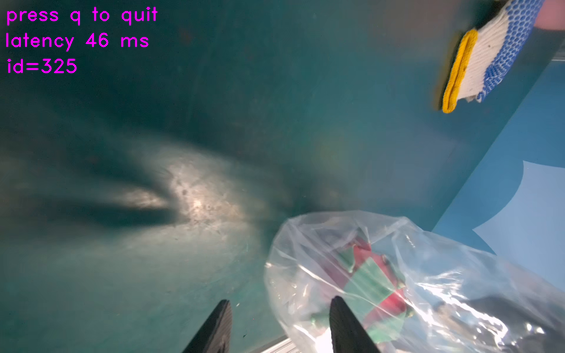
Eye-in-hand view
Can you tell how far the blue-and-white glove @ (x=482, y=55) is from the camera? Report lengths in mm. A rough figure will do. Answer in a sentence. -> It's about 198 millimeters away.
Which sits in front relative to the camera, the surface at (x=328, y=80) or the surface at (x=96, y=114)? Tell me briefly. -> Should be the surface at (x=96, y=114).
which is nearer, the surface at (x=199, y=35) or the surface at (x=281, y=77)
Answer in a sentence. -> It's the surface at (x=199, y=35).
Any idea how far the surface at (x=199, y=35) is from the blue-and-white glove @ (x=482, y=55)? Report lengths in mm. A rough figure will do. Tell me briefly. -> Best guess: 273 millimeters.
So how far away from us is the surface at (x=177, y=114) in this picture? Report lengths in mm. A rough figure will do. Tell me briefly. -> 85 millimeters.
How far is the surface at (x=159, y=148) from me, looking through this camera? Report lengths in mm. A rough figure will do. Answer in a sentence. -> It's 87 millimeters away.
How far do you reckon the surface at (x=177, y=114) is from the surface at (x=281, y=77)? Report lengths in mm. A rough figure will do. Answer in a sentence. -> I get 55 millimeters.
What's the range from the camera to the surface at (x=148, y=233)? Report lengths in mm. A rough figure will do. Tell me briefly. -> About 102 millimeters from the camera.
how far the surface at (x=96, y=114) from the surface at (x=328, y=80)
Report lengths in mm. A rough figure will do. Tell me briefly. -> approx 115 millimeters
